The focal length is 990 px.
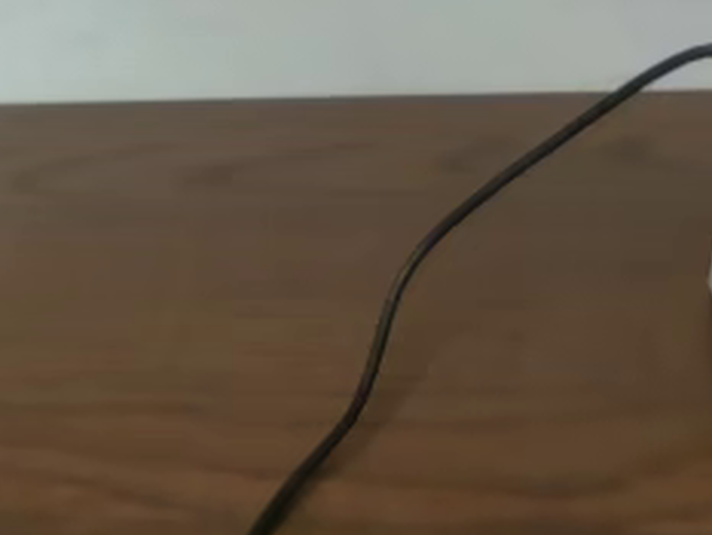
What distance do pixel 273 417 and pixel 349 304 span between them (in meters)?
0.077

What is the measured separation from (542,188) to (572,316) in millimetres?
111

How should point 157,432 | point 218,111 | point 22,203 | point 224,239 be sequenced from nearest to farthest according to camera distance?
point 157,432, point 224,239, point 22,203, point 218,111

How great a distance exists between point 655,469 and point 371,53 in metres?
0.347

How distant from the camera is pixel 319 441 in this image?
0.360m

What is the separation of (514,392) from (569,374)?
2.4 centimetres

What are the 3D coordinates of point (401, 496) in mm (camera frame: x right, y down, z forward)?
(15, 76, 335)

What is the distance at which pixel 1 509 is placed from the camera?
34.0 centimetres

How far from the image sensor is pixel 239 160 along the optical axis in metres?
0.555

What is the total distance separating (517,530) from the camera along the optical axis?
1.053 ft

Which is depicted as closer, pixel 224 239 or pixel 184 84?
pixel 224 239

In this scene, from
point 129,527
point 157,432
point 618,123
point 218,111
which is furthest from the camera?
point 218,111

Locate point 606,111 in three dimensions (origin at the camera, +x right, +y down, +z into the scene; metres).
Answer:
(0.142, -0.089, 0.568)

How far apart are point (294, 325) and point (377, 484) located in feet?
0.328

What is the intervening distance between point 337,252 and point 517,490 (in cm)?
16.8

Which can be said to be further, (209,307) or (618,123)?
(618,123)

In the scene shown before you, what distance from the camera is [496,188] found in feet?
1.636

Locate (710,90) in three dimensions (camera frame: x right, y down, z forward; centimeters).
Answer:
(21.3, -10.7, 59.9)

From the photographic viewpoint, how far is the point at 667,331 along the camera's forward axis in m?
0.404

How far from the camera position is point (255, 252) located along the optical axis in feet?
1.547

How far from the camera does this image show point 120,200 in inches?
20.63

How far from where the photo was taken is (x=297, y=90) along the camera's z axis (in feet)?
2.048

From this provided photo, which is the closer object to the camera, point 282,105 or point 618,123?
point 618,123
